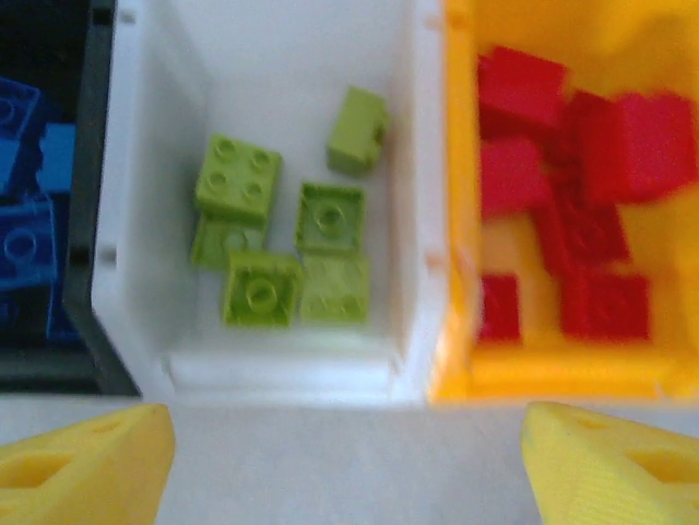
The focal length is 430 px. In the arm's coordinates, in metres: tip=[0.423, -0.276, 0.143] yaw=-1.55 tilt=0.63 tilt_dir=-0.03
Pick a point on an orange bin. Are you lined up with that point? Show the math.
Orange bin: at (546, 377)
Where the gripper would land if it went straight down: (338, 384)
Error right in the picture ~ 0.088 m
Error up in the picture ~ 0.001 m
Picture right, in the arm's axes = (cos(yaw), sin(yaw)) = (cos(-1.55), sin(-1.55)) = (0.021, -1.000)
Picture up, in the arm's axes = (-sin(yaw), cos(yaw)) = (1.000, 0.021)
Move = error right * picture right + error up * picture up = 0.088 * (0.021, -1.000) + 0.001 * (1.000, 0.021) = (0.003, -0.088) m
Target = tip + move = (0.423, -0.276) + (0.003, -0.088) = (0.426, -0.364) m
Distance to move = sqrt(0.003**2 + (-0.088)**2) = 0.088 m
Lined up (within 0.02 m)? 0.088 >= 0.02, so no
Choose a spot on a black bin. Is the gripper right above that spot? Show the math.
Black bin: at (82, 273)
Where the gripper would land if it went straight down: (338, 384)
Error right in the picture ~ -0.086 m
Error up in the picture ~ 0.041 m
Picture right, in the arm's axes = (cos(yaw), sin(yaw)) = (cos(-1.55), sin(-1.55)) = (0.021, -1.000)
Picture up, in the arm's axes = (-sin(yaw), cos(yaw)) = (1.000, 0.021)
Move = error right * picture right + error up * picture up = -0.086 * (0.021, -1.000) + 0.041 * (1.000, 0.021) = (0.039, 0.087) m
Target = tip + move = (0.423, -0.276) + (0.039, 0.087) = (0.462, -0.189) m
Distance to move = sqrt(0.039**2 + 0.087**2) = 0.095 m
Lined up (within 0.02 m)? 0.095 >= 0.02, so no
